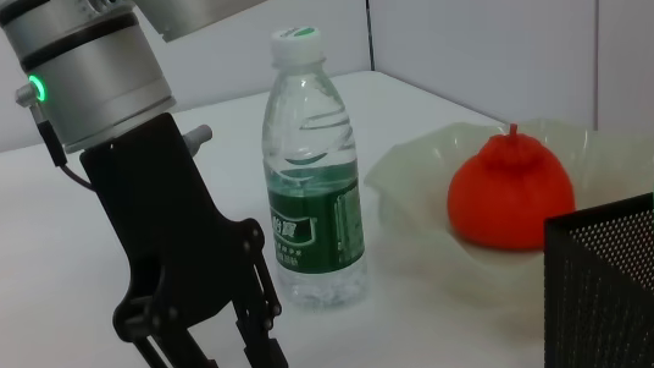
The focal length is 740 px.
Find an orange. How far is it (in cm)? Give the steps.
Location: (510, 191)
Opposite edges: (470, 244), (550, 149)
Span in the image = √((550 − 470)² + (244 − 149)²) = 124 px
Actual span ≈ 8.6 cm
Depth = focal length × actual span / span in the image = 740 × 8.6 / 124 = 51.3 cm
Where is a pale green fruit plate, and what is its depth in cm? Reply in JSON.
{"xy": [436, 164], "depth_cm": 57.8}
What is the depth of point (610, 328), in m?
0.30
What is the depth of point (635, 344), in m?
0.29
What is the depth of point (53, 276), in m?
0.56
